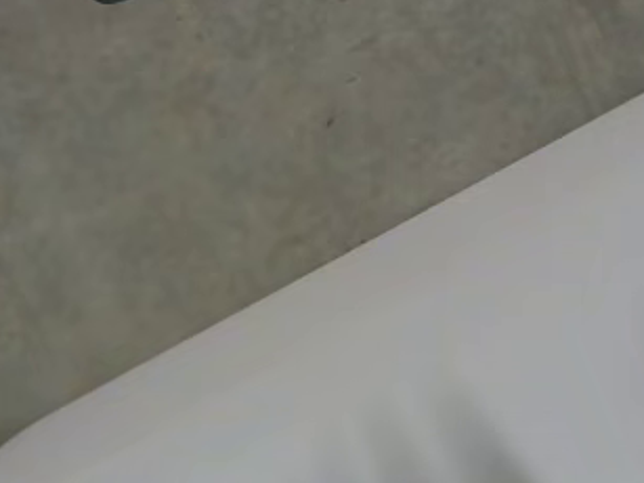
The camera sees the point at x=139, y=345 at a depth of 67.6 centimeters.
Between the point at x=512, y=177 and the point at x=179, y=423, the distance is 31.0 centimeters.
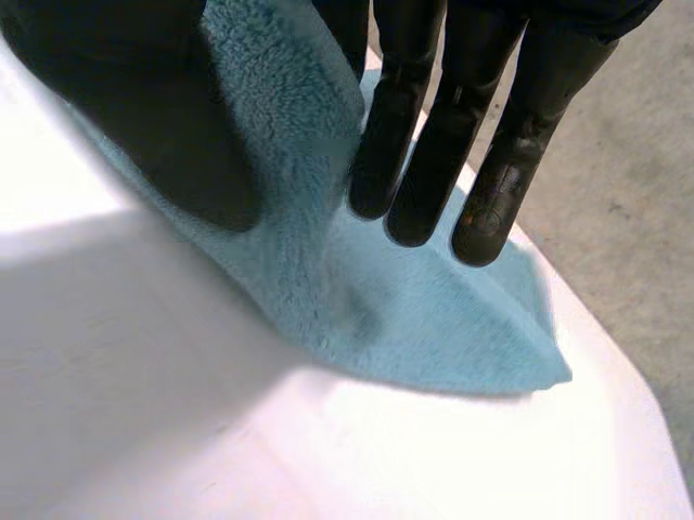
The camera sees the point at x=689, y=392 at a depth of 56.4 centimeters.
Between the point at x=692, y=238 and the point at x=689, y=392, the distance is 21.1 centimeters.
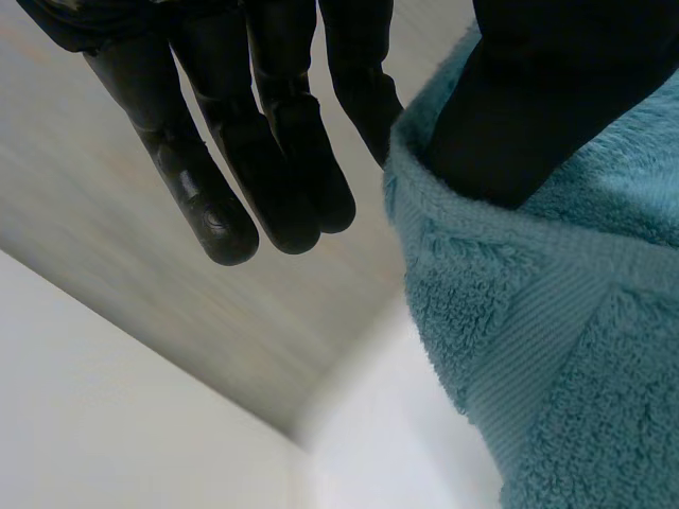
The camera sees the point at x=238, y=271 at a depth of 57.5 centimeters.
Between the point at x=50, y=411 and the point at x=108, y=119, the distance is 34.4 centimeters.
